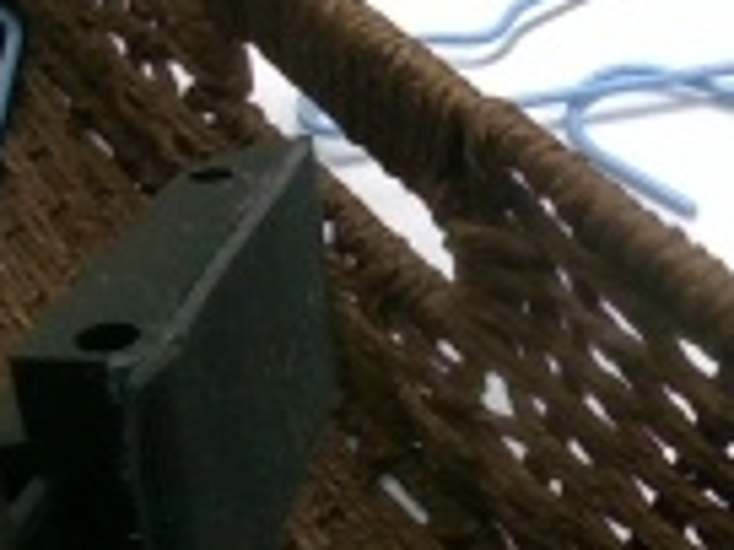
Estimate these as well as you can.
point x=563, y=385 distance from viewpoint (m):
0.197
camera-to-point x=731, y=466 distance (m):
0.166
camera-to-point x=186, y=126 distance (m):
0.288
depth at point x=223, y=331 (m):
0.091
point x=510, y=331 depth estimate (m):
0.205
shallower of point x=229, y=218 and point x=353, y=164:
point x=229, y=218
